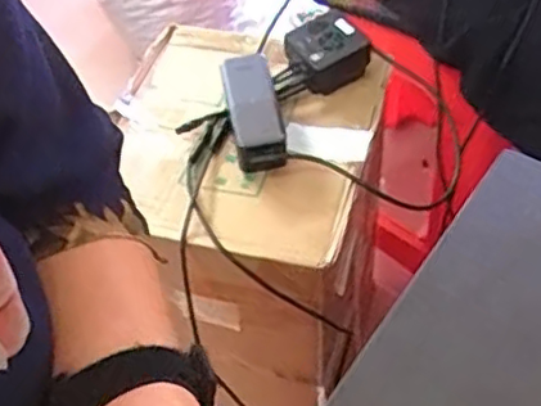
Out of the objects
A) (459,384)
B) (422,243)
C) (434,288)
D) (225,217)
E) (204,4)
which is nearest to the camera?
(459,384)

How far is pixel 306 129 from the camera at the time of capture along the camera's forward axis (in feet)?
2.738

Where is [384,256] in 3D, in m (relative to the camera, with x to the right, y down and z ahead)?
(0.178, 0.083, 1.178)

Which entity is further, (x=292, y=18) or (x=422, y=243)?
(x=292, y=18)

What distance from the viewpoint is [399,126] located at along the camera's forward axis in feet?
4.709

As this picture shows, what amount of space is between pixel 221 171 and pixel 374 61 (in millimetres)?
220

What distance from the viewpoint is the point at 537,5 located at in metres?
0.810

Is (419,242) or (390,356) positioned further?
(419,242)

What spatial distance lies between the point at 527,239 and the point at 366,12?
0.631 m

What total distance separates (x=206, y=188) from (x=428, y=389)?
50.1cm

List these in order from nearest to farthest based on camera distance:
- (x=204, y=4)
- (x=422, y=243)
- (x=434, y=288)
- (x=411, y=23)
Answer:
1. (x=434, y=288)
2. (x=411, y=23)
3. (x=422, y=243)
4. (x=204, y=4)

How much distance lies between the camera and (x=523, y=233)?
0.390 metres

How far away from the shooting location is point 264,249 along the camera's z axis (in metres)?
0.743

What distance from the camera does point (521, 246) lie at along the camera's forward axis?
384 millimetres

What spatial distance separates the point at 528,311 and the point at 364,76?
0.544 meters

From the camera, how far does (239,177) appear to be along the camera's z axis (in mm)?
808

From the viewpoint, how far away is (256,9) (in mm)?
1613

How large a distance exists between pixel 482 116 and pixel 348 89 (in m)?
0.173

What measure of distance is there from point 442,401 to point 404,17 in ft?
2.248

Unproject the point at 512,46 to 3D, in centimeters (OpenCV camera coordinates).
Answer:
(27.1, -17.5, 85.2)

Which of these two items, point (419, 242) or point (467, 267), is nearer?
point (467, 267)

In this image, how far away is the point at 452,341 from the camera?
0.347 meters

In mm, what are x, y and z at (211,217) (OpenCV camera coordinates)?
(-60, 15, 769)
